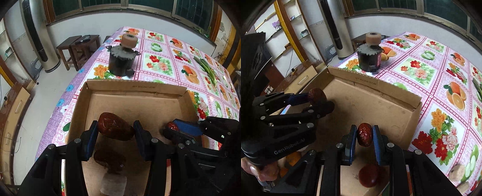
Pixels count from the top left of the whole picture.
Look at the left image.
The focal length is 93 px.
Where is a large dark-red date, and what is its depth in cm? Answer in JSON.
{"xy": [115, 129], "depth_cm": 9.9}
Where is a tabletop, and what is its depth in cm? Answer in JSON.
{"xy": [166, 66], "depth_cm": 24.2}
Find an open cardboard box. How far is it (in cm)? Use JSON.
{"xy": [135, 89], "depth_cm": 16.2}
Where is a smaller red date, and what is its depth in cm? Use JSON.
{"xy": [171, 126], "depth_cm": 12.0}
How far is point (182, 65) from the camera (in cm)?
25.2
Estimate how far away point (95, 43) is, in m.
1.215
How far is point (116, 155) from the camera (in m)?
0.119
